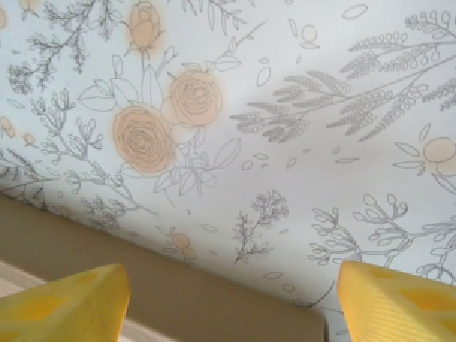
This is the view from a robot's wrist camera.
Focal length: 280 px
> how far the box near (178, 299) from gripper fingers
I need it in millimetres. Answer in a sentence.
It's 74 millimetres.
